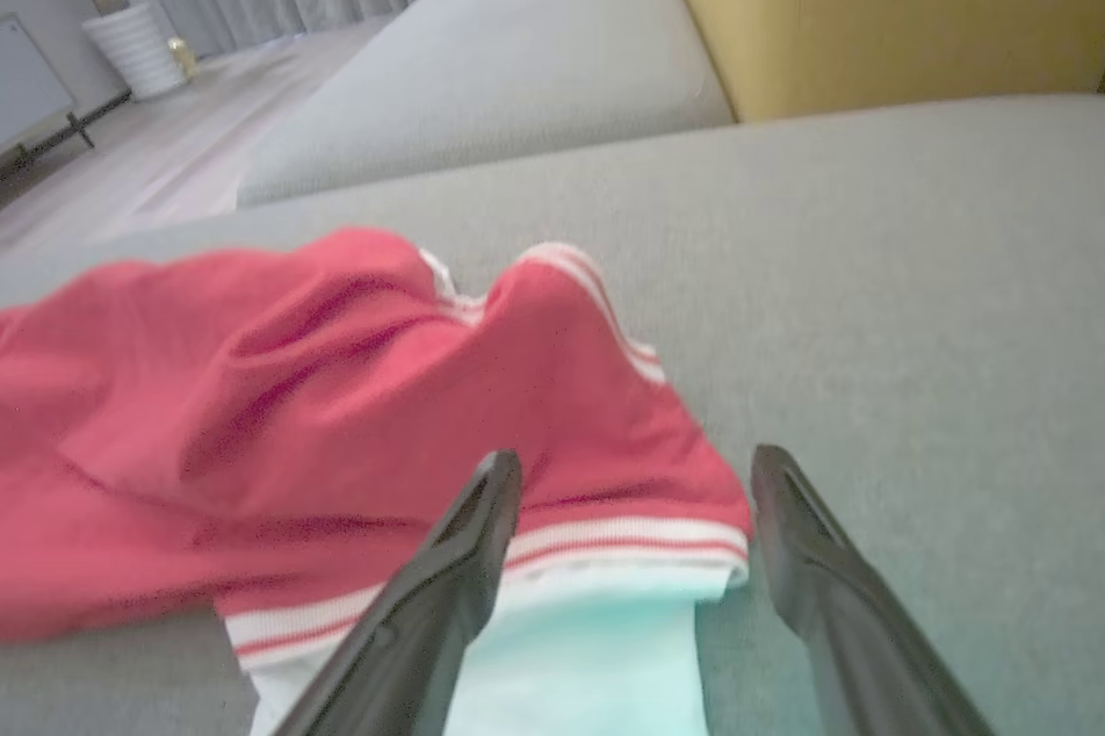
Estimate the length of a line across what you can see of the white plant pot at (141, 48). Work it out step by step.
True size ≈ 27.5 cm
Opposite edges: (113, 64), (164, 36)
Apparent size = √((164 - 113)² + (64 - 36)²) = 58 px
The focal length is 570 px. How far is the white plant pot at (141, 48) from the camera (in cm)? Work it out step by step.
Distance from the camera = focal length · true size / apparent size = 570 · 27.5 / 58 = 270.3 cm
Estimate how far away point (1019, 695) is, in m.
0.146
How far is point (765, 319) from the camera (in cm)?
24.1
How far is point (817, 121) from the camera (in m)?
0.392
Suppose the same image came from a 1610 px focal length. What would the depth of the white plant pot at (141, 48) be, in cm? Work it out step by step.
Distance from the camera = focal length · true size / apparent size = 1610 · 27.5 / 58 = 763.4 cm
